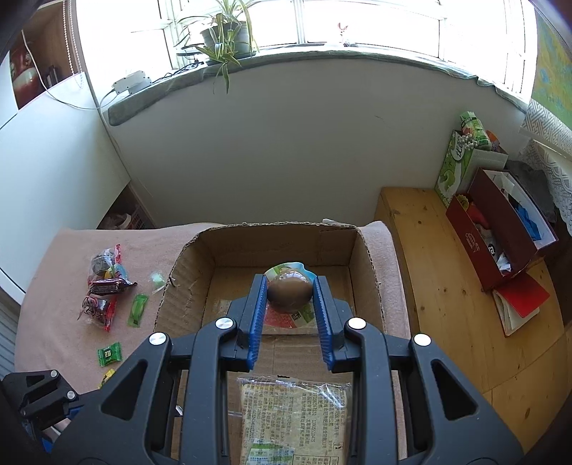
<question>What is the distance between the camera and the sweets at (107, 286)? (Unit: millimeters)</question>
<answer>It's 212 millimeters away.</answer>
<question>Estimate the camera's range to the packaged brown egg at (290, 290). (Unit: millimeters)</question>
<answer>I'd estimate 111 millimeters.</answer>
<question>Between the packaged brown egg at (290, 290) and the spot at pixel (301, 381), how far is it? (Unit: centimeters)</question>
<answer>Around 8.4 centimeters, point to point.</answer>
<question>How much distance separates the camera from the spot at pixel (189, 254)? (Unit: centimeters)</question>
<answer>Somewhere near 20.3 centimeters.</answer>
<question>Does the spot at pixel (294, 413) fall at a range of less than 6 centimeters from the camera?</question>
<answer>No</answer>
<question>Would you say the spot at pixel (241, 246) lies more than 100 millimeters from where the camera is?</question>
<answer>Yes</answer>
